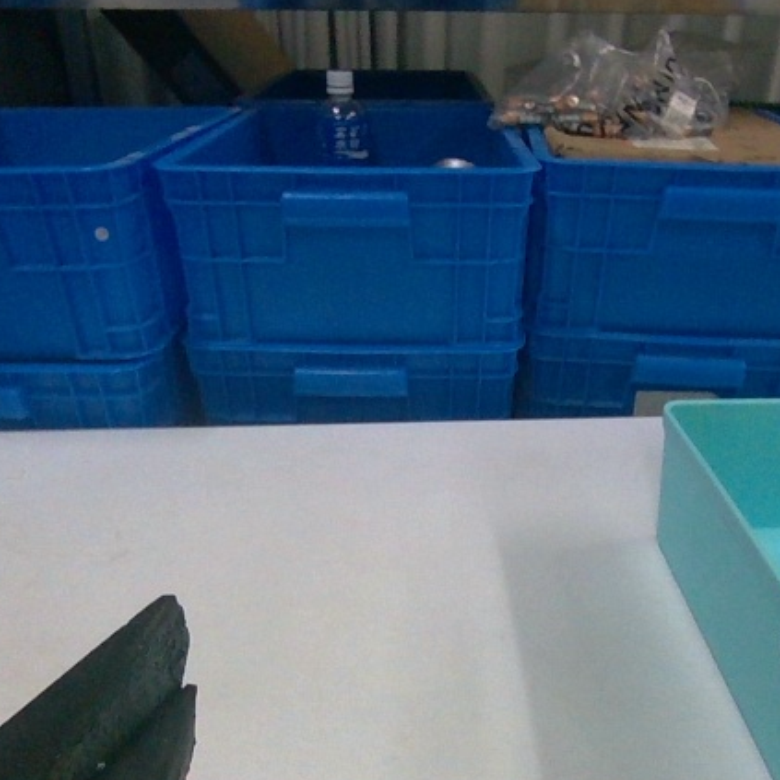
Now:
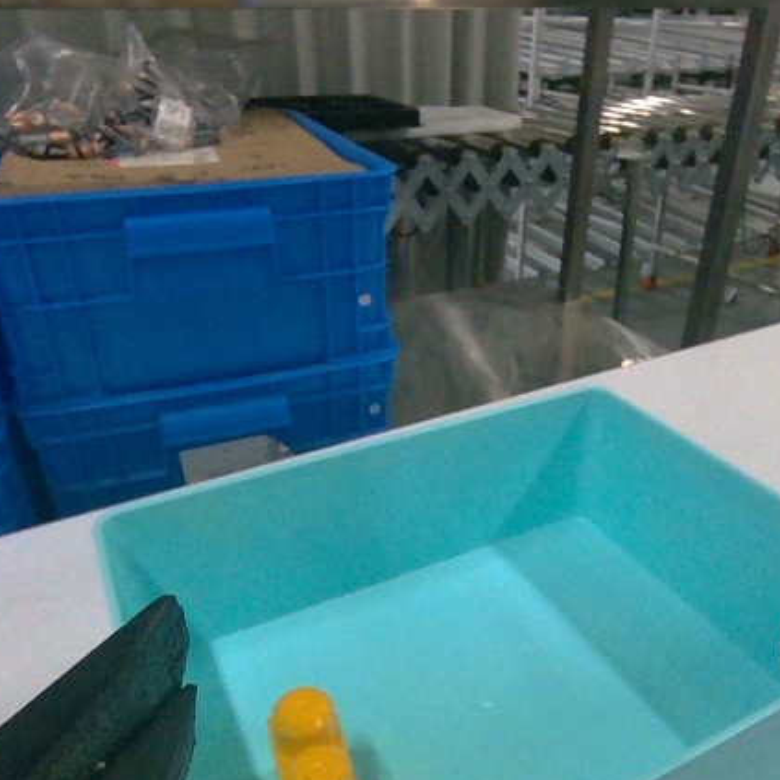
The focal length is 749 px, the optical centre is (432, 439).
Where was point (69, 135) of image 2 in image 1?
[596, 117]
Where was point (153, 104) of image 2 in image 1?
[667, 95]
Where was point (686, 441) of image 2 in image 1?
out of view
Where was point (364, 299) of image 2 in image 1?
out of view
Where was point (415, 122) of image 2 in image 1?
out of view
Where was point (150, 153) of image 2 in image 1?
[653, 138]
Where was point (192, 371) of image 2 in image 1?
[671, 324]
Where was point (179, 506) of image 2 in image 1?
[725, 410]
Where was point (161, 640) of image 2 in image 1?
on the gripper
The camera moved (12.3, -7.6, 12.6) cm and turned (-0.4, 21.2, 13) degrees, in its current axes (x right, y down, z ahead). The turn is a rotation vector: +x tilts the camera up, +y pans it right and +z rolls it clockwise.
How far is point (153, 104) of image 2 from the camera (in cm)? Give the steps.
Match in image 1: (667, 95)
Lens distortion: small
With the camera's turn undone = (667, 95) rotated by (0.4, -21.2, -13) degrees = (304, 86)
Shift in x = 304 - 153 = 151 px
Pixels from centre = 304 - 432 = -128 px
Depth = (focal length × move right - pixels from centre × move ahead) / shift = (749 × 12.3 - (-128) × 12.6) / 151 = (9212.7 - (-1612.8)) / 151 = 10825.5 / 151 = 71.7 cm
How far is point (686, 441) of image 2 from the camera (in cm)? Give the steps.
Match in image 1: out of view, so can't triangulate
Depth by eye ≈ 42.7 cm
